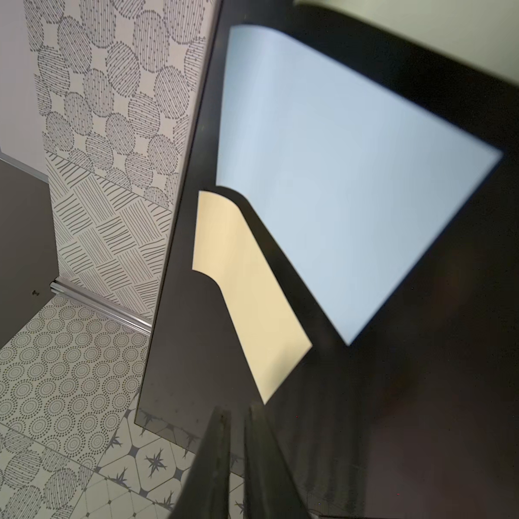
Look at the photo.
Q: To aim the TCP right at the yellow sticky note at (x=248, y=292), is that up or down in the image? Answer in a sentence.
A: Go up to aim at the yellow sticky note at (x=248, y=292).
Q: Along the line the hand is pointing, how far ahead of the fingertips does the yellow sticky note at (x=248, y=292) lie? Tell me briefly.
A: Roughly 1.8 inches ahead of the tips.
Q: Where does the yellow sticky note at (x=248, y=292) sit laterally compared with the fingertips? Answer in a sentence.
A: It's 0.2 inches to the right.
